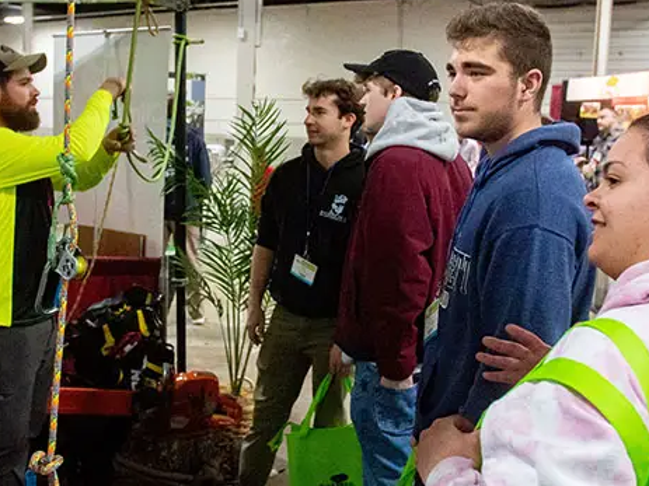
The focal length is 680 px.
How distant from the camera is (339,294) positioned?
265cm

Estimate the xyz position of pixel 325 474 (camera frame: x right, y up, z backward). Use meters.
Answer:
(0.00, -0.80, -2.39)

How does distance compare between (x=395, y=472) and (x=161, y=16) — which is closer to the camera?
(x=395, y=472)

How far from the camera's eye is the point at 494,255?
1406 millimetres

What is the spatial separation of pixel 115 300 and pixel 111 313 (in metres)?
0.26

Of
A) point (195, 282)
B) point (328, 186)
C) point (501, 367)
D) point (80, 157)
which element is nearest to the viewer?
point (501, 367)

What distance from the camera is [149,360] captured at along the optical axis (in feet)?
10.2

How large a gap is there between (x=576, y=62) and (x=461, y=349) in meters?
10.8

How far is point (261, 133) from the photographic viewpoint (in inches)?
145

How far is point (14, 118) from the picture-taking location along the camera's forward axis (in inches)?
93.9

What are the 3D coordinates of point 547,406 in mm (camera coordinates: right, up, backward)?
(238, -176, -755)

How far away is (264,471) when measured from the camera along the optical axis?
276 centimetres

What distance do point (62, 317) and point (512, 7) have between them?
1231 millimetres

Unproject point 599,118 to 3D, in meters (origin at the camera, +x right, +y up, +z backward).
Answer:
(3.05, 1.40, -7.77)

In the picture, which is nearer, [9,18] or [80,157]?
[80,157]

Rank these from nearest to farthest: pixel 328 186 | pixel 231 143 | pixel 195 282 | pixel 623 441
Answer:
pixel 623 441 → pixel 328 186 → pixel 195 282 → pixel 231 143

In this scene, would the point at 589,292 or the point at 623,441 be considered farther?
the point at 589,292

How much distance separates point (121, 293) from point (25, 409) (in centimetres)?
146

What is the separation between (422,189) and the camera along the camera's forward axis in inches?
85.6

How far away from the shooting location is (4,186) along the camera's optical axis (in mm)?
2138

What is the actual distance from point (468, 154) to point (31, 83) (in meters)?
5.75

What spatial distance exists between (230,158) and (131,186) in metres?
0.64

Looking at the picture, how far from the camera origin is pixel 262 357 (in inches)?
111
